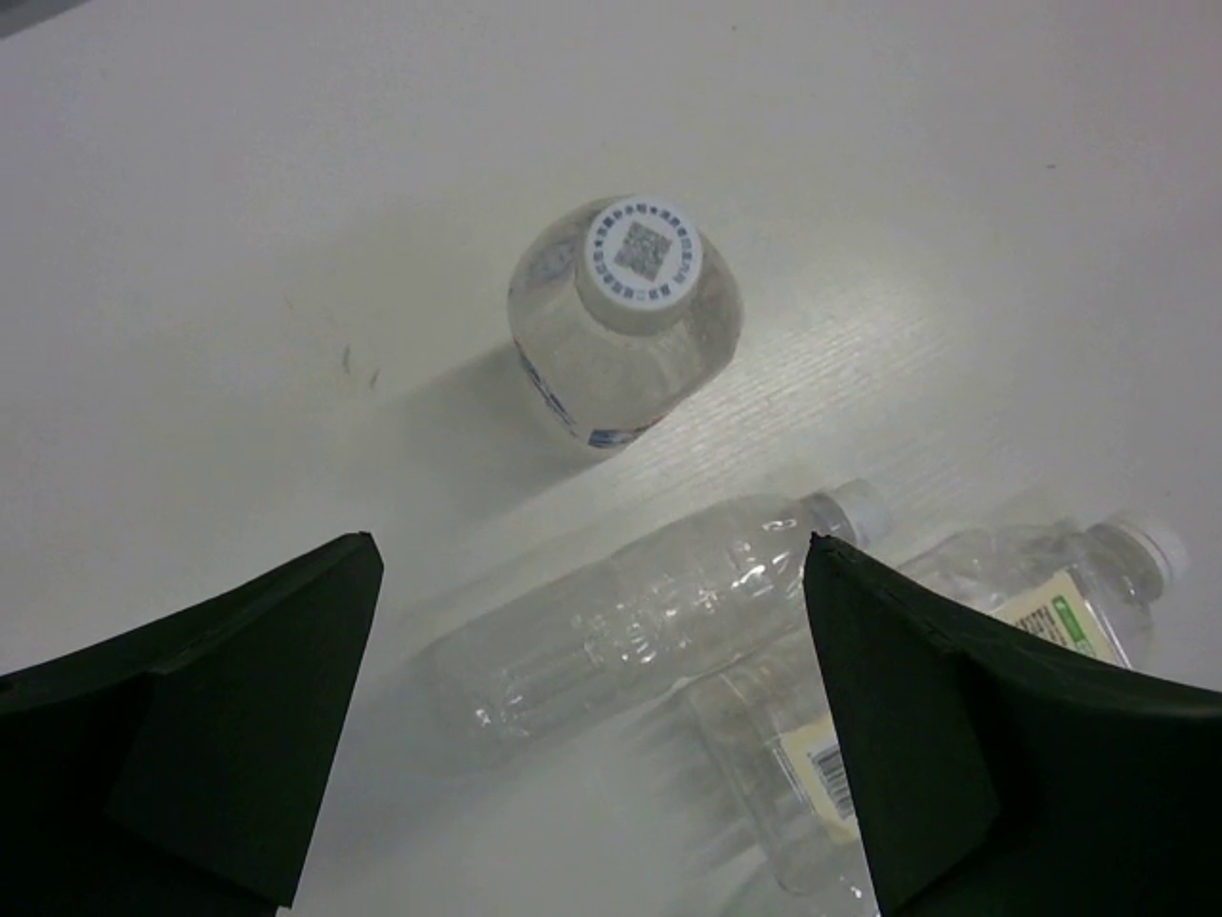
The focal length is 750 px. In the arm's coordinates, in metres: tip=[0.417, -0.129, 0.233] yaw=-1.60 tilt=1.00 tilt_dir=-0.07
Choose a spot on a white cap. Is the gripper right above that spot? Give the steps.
White cap: pixel (638, 258)
Going straight down, the gripper lands at: (581, 556)
Error right in the image: about 0.014 m
Error up in the image: about 0.069 m
Image right, in the arm's axes = (cos(yaw), sin(yaw)) = (cos(-1.60), sin(-1.60)) = (-0.029, -1.000)
Image up, in the arm's axes = (-sin(yaw), cos(yaw)) = (1.000, -0.029)
Move = error right * image right + error up * image up = 0.014 * (-0.029, -1.000) + 0.069 * (1.000, -0.029) = (0.069, -0.016) m
New position = tip + move = (0.417, -0.129) + (0.069, -0.016) = (0.486, -0.145) m
Length of the move = sqrt(0.069^2 + (-0.016)^2) = 0.071 m
Lined up (within 0.02 m)? 0.071 >= 0.02, so no
